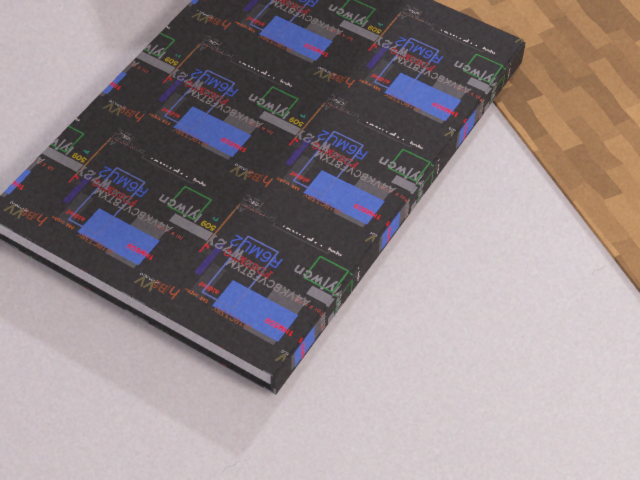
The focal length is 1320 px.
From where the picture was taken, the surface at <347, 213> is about 469 mm away.
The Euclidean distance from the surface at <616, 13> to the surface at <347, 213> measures 161 mm.
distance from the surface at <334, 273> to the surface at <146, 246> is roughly 66 mm
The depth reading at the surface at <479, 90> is 504 mm.
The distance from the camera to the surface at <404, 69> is 510 mm.
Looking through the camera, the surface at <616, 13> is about 547 mm away.
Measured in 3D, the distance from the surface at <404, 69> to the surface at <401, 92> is 12 mm.
